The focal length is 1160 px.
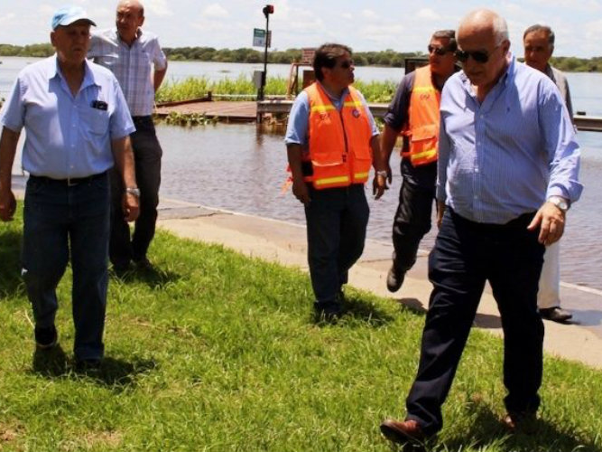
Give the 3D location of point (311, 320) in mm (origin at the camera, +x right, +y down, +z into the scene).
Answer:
(68, 590, 7277)

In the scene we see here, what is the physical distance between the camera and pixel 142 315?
7.24 m

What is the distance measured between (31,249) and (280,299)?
2.15m

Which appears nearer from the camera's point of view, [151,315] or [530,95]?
[530,95]

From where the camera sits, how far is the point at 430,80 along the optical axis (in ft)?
24.9

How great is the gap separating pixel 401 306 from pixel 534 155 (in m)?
2.96

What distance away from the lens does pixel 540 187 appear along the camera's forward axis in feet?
16.5

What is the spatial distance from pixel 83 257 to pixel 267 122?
84.6 ft

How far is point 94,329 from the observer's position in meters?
6.07

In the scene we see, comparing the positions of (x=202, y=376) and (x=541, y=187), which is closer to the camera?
(x=541, y=187)

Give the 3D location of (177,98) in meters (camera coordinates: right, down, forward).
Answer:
(-4.22, -4.36, 39.72)

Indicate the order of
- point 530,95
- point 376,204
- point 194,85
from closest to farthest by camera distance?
point 530,95
point 376,204
point 194,85

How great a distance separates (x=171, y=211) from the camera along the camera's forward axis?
12398 millimetres

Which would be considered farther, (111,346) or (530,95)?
(111,346)

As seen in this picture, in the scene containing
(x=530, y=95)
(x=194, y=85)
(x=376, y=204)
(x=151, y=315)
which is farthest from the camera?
(x=194, y=85)

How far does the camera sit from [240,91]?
4178 centimetres

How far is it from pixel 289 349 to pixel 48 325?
132cm

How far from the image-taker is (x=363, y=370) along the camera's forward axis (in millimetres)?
6105

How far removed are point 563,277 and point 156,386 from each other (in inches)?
203

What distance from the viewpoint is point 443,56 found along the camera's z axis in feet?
24.5

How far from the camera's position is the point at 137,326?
23.0 feet

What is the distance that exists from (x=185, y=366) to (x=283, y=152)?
17.2 metres

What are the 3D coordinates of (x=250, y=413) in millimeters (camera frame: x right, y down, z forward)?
(-230, 853, 5301)
